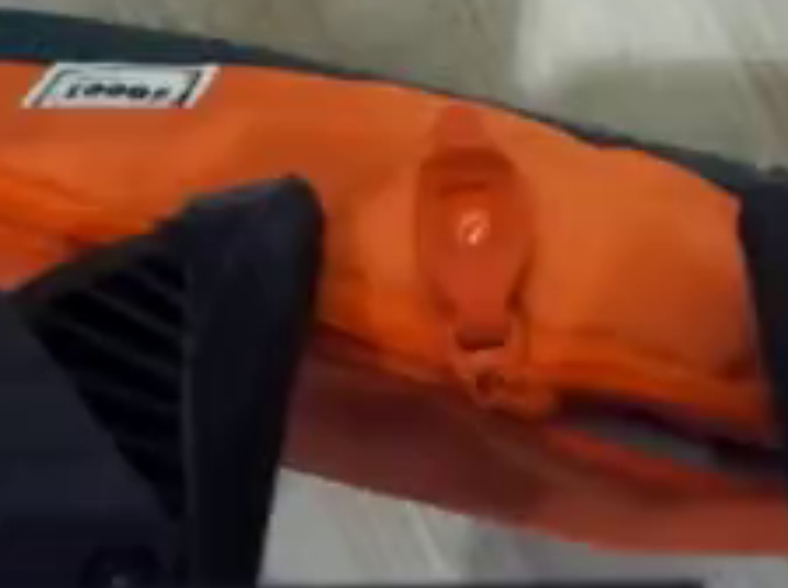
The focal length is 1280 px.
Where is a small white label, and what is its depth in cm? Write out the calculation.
Pixel: (89, 85)
Edge pixels: (36, 85), (208, 85)
Size in the image = 208 - 36 = 172 px
Actual size ≈ 3.5 cm
Depth = focal length × actual size / size in the image = 1280 × 3.5 / 172 = 26.0 cm
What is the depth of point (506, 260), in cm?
20.3
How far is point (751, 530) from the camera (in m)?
0.221
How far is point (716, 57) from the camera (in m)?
0.291
